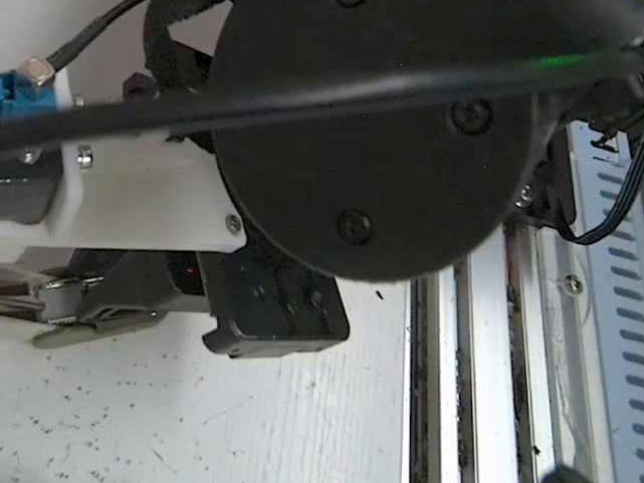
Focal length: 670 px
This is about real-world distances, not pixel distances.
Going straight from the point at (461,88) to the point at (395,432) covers 26.4cm.
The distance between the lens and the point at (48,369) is 29.8cm.
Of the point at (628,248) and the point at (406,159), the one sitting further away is the point at (628,248).
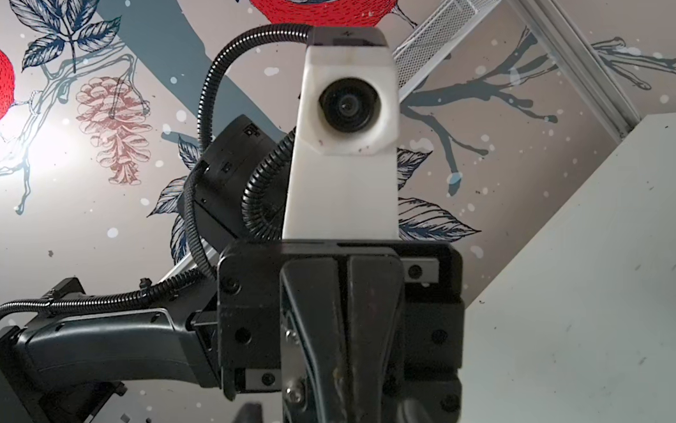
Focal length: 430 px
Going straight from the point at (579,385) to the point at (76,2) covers 84.4cm.
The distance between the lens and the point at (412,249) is 18.5cm.
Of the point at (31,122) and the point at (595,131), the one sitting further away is the point at (595,131).
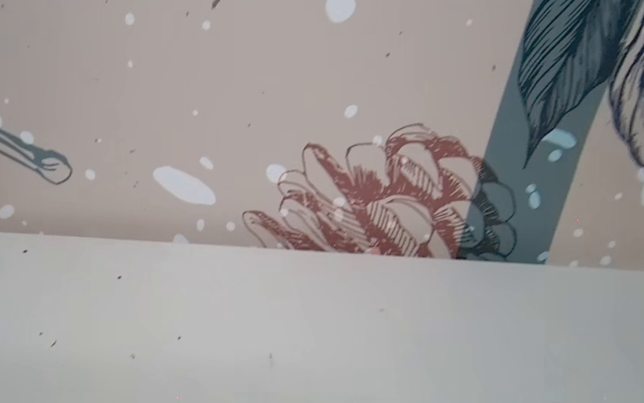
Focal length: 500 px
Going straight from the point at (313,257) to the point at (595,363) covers 22.8cm.
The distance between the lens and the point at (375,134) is 50.7cm.
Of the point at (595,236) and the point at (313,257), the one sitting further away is the point at (595,236).
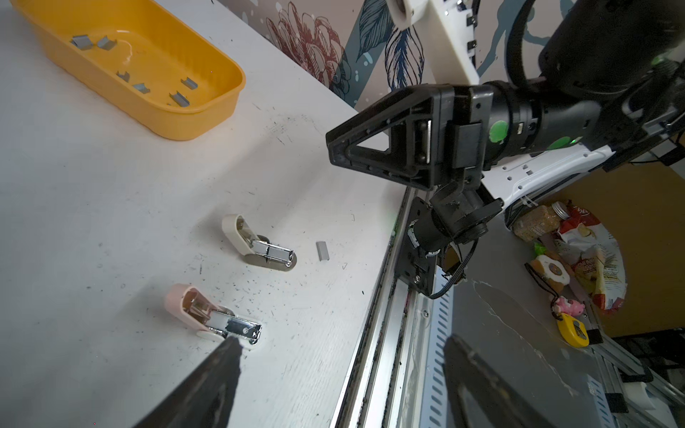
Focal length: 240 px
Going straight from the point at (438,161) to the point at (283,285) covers 23.2cm.
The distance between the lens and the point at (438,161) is 17.2cm.
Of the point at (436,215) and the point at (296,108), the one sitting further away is the point at (296,108).
